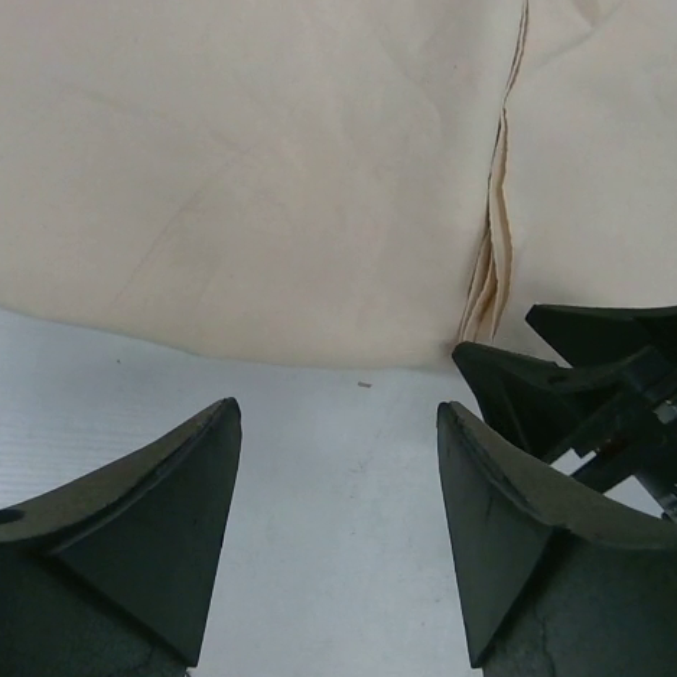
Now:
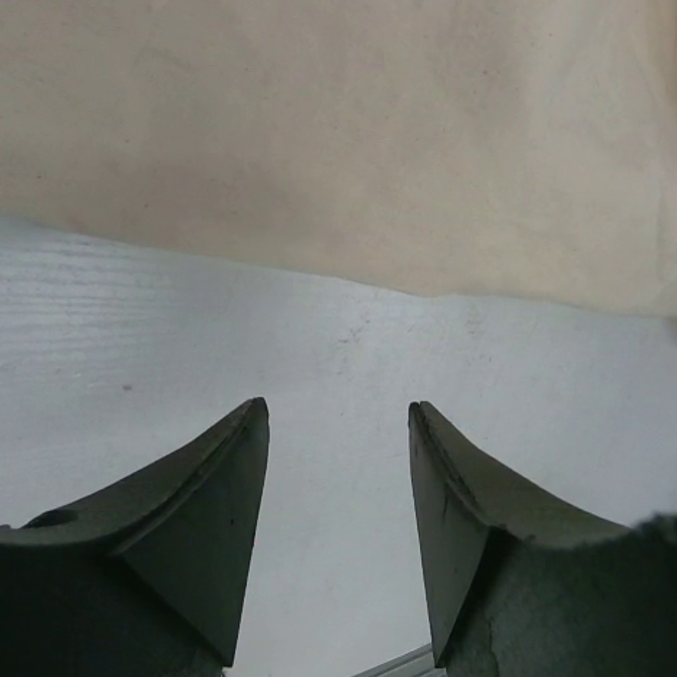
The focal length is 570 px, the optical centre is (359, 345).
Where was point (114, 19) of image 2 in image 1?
[226, 263]
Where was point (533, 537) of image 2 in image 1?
on the gripper
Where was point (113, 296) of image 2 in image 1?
hidden
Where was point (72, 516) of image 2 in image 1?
on the gripper
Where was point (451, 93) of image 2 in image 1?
[408, 296]
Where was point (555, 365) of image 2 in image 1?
hidden
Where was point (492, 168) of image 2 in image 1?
[437, 338]
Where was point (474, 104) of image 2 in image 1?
[422, 302]
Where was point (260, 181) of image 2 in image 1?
[298, 347]
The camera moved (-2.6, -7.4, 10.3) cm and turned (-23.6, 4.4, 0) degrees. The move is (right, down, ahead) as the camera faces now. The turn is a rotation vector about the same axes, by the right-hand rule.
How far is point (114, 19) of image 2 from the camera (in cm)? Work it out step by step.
In image 1: (226, 263)
Lens distortion: small
With the camera's turn undone = (226, 263) rotated by (23.6, -4.4, 0) degrees = (152, -14)
Disparity in x = 152 - 114 = 38 px
Pixels from centre = 152 - 359 = -207 px
Depth = (focal length * move right - pixels from centre * move ahead) / disparity = (570 * (-2.6) - (-207) * 10.3) / 38 = (-1482 - (-2132.1)) / 38 = 650.1 / 38 = 17.1 cm
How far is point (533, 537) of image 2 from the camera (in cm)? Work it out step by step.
In image 1: it moves with the camera, so can't triangulate
Depth by eye ≈ 6.2 cm
